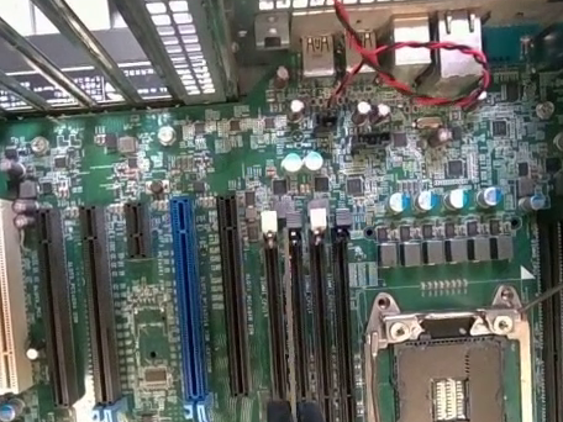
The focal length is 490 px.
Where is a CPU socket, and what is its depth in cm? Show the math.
Pixel: (453, 388)
Opposite edges: (364, 382), (531, 372)
Size in the image = sqrt((531 - 364)^2 + (382 - 372)^2) = 167 px
True size: about 7.7 cm
Depth = focal length * true size / size in the image = 490 * 7.7 / 167 = 22.6 cm
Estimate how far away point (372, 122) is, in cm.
21.6
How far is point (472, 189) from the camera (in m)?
0.220
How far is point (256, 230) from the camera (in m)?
0.223
